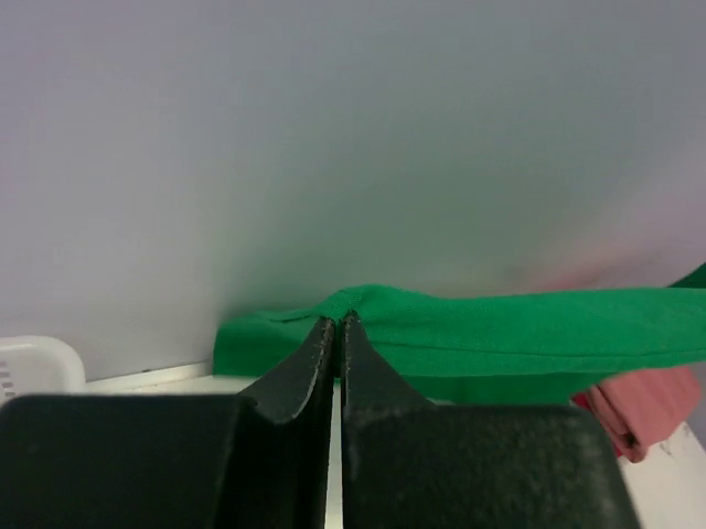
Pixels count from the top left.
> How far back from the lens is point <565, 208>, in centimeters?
42.6 centimeters.
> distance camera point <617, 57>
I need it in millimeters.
262 millimeters.
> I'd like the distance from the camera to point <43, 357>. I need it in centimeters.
29.8 centimeters.
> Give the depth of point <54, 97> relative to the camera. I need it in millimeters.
167 millimeters.
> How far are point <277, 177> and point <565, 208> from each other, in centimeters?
30.9 centimeters.
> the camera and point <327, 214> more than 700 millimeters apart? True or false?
False.
